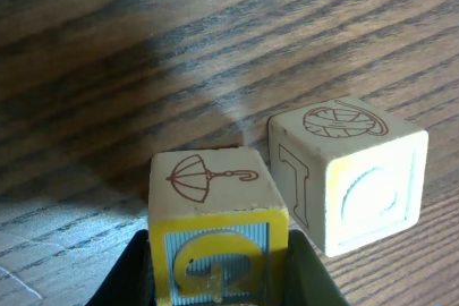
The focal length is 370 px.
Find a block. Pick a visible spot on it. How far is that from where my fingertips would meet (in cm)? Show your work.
Where the fingertips would meet: pixel (209, 252), depth ≈ 9.5 cm
Block: pixel (346, 149), depth ≈ 8.7 cm
Ahead = object depth − fingertip depth = 8.7 − 9.5 = -0.8 cm
Right of the fingertips ≈ 3.3 cm
Down from the fingertips ≈ -2.7 cm
Straight-line distance = √(ahead² + right² + down²) = √((-0.8)² + 3.3² + (-2.7)²) = 4.3 cm
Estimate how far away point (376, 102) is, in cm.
12.0
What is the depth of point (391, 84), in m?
0.119
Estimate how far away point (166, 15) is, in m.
0.089
